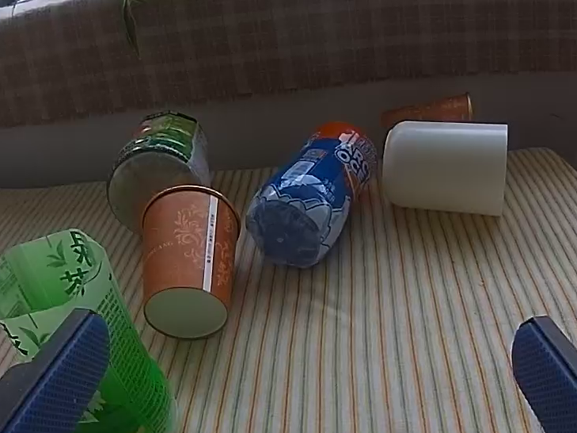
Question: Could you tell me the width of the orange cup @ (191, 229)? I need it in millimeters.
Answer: 57mm

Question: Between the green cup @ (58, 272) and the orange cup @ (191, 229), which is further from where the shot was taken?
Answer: the orange cup

